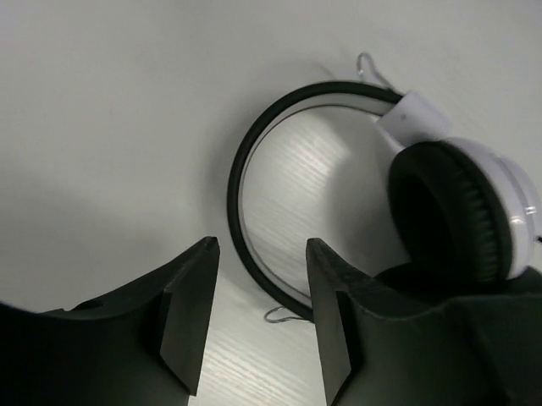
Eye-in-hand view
| gap fingertips the dark earcup | 10.3 centimeters. |
| the headphones L/R | Right. |
